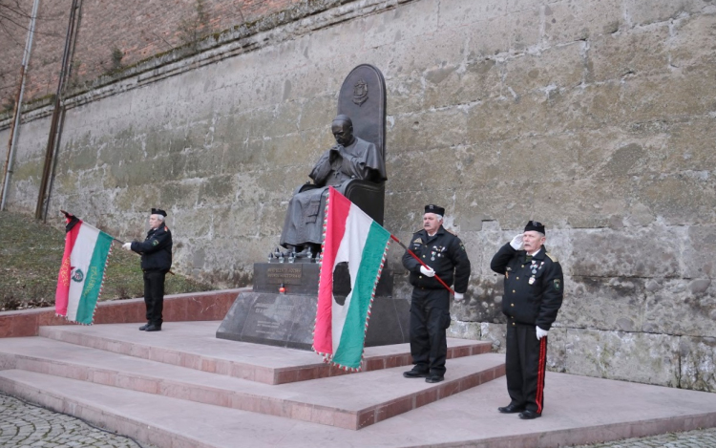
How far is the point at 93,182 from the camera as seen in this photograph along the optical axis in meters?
14.0

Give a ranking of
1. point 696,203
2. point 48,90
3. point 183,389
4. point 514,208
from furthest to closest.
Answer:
point 48,90 → point 514,208 → point 696,203 → point 183,389

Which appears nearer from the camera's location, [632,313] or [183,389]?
[183,389]

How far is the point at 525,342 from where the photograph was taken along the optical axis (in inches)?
184

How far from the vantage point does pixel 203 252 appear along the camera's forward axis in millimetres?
11195

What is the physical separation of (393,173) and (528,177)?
2.04 m

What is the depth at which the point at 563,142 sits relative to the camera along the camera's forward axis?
7.00 meters

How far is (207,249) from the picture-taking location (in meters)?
11.1

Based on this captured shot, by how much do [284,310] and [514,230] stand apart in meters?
2.82

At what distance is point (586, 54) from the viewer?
6.97m

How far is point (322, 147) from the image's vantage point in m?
9.61

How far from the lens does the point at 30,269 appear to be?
32.9 feet

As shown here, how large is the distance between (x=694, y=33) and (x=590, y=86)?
1093mm

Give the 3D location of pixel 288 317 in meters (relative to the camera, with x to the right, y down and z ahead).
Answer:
(-0.70, 0.95, 6.36)

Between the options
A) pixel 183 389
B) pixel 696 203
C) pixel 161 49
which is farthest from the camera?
pixel 161 49

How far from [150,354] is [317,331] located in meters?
2.10

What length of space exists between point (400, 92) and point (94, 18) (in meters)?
10.5

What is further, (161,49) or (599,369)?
(161,49)

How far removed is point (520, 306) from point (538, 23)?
416 centimetres

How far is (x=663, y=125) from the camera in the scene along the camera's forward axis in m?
6.33

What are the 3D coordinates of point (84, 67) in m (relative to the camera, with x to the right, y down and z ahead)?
(-6.83, -3.91, 15.62)

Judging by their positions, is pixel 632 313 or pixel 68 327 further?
pixel 68 327

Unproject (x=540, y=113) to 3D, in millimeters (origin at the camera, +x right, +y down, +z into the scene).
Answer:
(2117, -1282, 7246)
